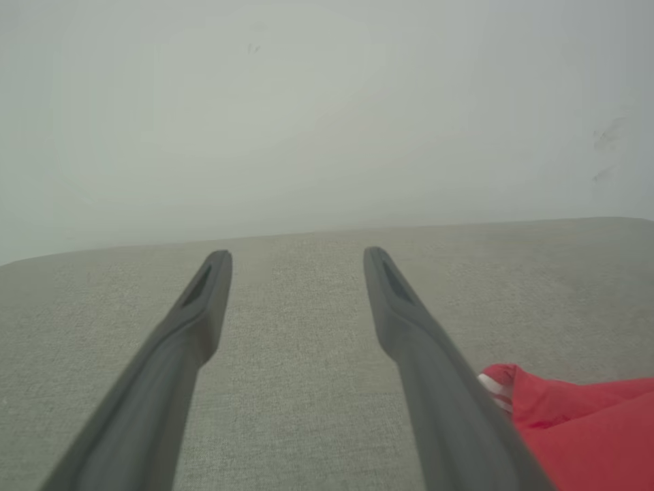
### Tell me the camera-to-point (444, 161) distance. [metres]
0.687 metres

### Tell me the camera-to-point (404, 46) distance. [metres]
0.574 metres

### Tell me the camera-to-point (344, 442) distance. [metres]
0.221 metres

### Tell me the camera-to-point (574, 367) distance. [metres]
0.276 metres

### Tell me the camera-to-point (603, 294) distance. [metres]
0.362 metres

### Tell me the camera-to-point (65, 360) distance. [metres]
0.270 metres

